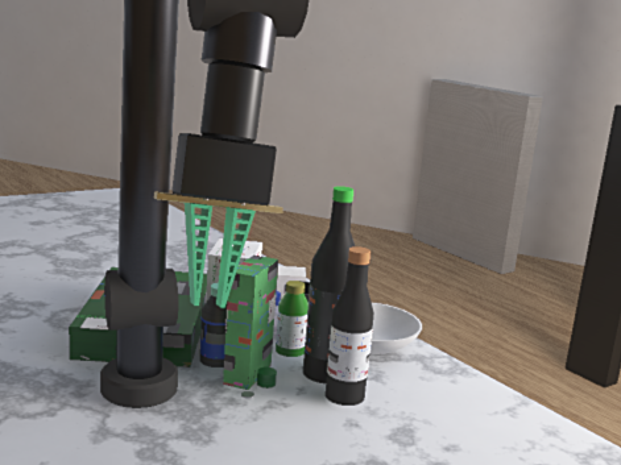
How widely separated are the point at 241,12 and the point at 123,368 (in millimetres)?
613

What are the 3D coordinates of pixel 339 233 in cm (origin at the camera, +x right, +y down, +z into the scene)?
(4.3, 0.2, 118.2)

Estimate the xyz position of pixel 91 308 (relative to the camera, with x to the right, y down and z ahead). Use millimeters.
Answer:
(-354, 124, 1297)

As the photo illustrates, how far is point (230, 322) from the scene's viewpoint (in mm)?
1168

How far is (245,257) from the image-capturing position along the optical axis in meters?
1.27

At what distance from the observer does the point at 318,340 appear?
3.974 feet

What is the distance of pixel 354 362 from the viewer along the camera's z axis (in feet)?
3.75

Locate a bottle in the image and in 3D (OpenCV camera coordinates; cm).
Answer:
[292,320], at (-3.0, 14.4, 129.2)

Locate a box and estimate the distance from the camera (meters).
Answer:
[249, 322], 1.158 meters

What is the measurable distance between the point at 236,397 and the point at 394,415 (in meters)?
0.23

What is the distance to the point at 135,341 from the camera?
110.4 centimetres

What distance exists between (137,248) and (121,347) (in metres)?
0.15

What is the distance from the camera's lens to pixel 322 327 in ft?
3.95

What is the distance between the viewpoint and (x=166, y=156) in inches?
40.48

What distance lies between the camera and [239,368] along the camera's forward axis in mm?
1182
